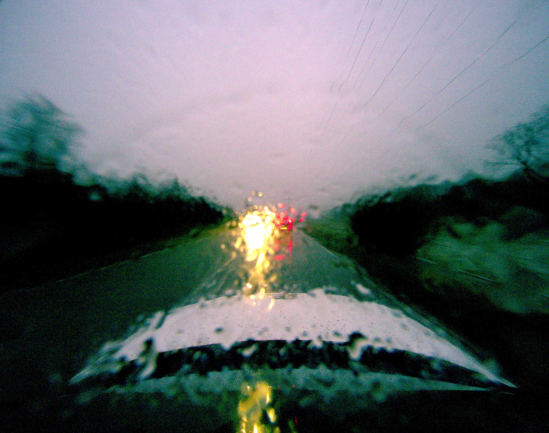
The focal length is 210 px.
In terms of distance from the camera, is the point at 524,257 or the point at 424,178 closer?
the point at 424,178

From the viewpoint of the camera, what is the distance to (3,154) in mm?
8878

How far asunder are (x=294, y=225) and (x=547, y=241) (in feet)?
109

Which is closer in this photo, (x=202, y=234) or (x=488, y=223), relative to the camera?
(x=202, y=234)

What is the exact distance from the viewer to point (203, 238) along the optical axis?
15.1m

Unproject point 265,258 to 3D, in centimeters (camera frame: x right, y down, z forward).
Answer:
(-48, 154, 737)

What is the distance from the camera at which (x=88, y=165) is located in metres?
13.1

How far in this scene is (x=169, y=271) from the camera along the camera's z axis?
234 inches

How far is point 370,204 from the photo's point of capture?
10427 millimetres

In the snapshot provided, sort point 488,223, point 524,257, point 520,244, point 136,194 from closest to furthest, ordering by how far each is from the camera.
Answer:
point 136,194 < point 524,257 < point 520,244 < point 488,223

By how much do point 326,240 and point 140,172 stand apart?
14.2 metres

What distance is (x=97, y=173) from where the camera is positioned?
1296 centimetres

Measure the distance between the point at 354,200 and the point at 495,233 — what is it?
3924 cm

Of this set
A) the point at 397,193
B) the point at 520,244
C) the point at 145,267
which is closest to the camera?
the point at 145,267

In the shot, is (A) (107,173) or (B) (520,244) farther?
(B) (520,244)

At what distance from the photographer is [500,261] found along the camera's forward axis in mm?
16652

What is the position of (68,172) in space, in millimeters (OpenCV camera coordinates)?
(-12177, -2434, 11932)

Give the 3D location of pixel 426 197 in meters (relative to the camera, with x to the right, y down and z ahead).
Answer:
(6.43, -0.76, 8.94)

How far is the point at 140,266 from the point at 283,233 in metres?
11.6

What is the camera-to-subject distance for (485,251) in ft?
69.4

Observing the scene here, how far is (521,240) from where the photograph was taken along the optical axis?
26.8 meters

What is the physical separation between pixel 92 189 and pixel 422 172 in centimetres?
1697

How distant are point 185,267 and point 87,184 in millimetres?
10320
